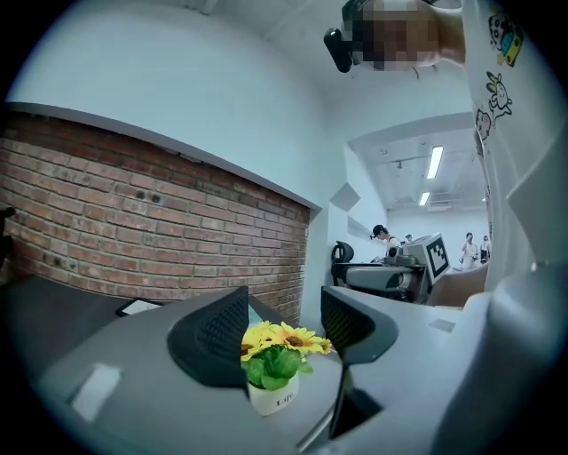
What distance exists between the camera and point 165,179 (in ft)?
1.48

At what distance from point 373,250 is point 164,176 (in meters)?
3.88

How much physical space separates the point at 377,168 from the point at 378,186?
91.2cm

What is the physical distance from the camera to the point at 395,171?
2.52 metres

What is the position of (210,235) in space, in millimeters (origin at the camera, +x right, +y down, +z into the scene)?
(-360, 47, 600)

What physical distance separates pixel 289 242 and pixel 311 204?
33.0 cm

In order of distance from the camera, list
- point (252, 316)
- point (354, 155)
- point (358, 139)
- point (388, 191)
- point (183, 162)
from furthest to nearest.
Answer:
point (388, 191)
point (354, 155)
point (358, 139)
point (183, 162)
point (252, 316)

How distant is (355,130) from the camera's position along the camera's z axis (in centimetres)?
101.5

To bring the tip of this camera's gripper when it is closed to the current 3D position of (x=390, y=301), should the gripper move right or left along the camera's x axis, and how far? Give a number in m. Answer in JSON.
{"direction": "right", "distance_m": 0.047}

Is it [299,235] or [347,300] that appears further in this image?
[299,235]

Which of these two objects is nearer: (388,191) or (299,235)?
(299,235)

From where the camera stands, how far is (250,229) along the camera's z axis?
2.491ft

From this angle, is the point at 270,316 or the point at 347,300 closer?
the point at 347,300

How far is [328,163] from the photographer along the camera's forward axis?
1097 millimetres

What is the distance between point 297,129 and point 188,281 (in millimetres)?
1183

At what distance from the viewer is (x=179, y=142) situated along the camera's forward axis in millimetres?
393

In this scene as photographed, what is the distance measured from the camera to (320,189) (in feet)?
3.47

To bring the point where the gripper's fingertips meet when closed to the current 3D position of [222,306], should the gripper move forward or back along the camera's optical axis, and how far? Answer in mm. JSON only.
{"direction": "back", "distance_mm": 46}

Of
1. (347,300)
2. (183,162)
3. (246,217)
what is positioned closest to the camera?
(347,300)

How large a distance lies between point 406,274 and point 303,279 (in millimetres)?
1022

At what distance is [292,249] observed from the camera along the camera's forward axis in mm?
993

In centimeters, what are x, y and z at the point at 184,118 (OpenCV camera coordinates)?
(-41.0, -43.5, 37.9)

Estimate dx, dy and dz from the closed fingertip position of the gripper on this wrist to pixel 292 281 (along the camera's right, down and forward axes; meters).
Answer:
(0.048, 0.376, 0.873)

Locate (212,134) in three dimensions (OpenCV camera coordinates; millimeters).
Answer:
(-314, -394, 474)

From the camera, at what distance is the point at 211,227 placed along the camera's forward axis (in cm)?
60.6

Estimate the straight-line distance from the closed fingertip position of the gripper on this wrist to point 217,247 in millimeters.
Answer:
619

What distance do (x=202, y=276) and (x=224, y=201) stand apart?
390 millimetres
